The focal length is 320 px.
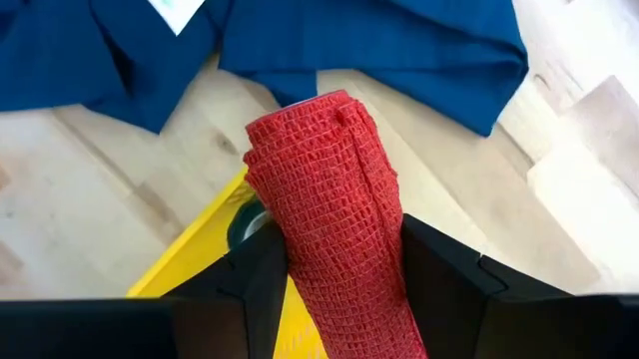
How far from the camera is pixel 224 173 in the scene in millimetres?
231

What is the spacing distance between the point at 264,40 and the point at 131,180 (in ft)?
0.45

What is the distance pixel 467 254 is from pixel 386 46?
0.553 ft

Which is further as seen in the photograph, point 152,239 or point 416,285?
point 152,239

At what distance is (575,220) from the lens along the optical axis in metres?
0.23

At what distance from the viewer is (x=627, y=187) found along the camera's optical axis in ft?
0.73

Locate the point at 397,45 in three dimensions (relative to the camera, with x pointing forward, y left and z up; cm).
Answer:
(20.8, -5.2, 8.6)

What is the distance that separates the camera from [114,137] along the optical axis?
0.23m

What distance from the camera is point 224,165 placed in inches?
9.04

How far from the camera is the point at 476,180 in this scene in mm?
225

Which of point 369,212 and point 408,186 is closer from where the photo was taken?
point 369,212

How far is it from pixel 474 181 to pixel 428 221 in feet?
0.14

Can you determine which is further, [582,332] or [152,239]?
[152,239]

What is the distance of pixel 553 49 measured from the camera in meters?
0.21

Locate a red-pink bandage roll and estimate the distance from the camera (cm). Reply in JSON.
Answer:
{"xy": [324, 189], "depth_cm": 9.4}

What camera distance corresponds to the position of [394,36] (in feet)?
0.68

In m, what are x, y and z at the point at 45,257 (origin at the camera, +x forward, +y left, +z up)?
(0.241, 0.203, -0.059)

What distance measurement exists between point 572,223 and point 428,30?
0.556 ft
